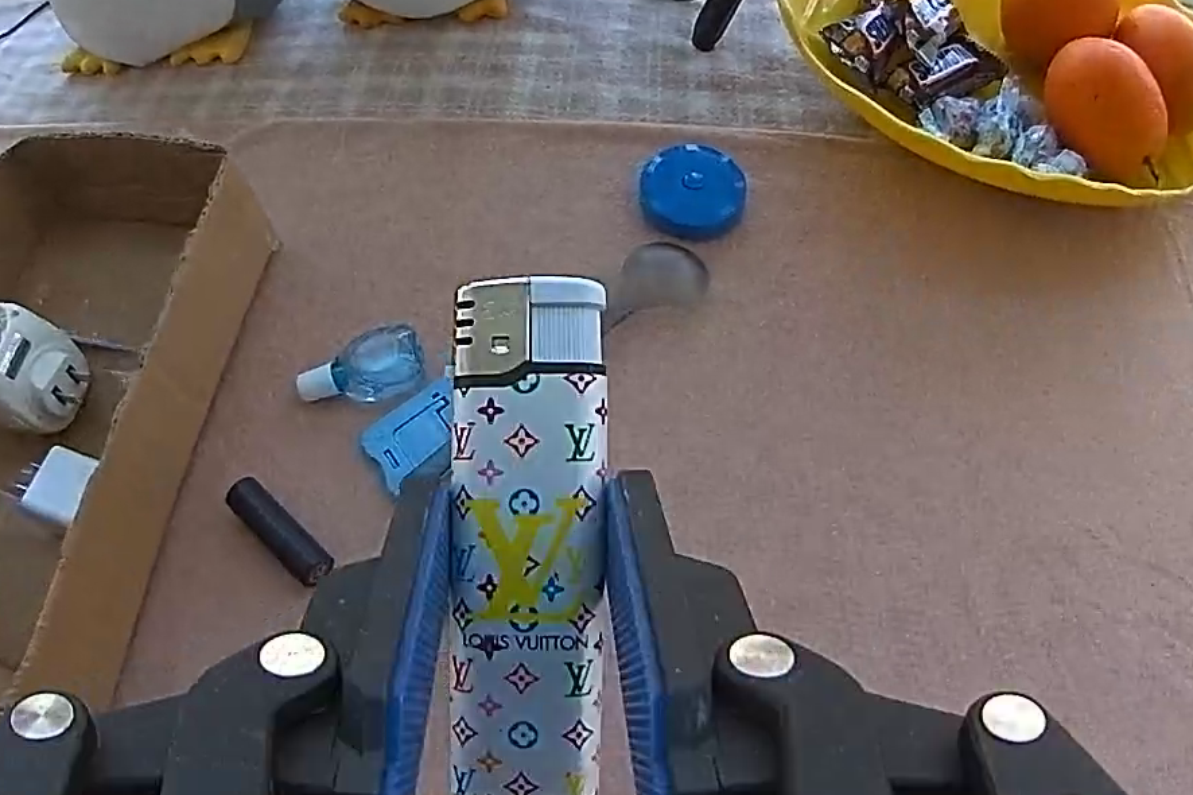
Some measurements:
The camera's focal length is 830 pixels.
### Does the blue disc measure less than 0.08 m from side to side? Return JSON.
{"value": true}

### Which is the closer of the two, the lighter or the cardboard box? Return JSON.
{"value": "lighter"}

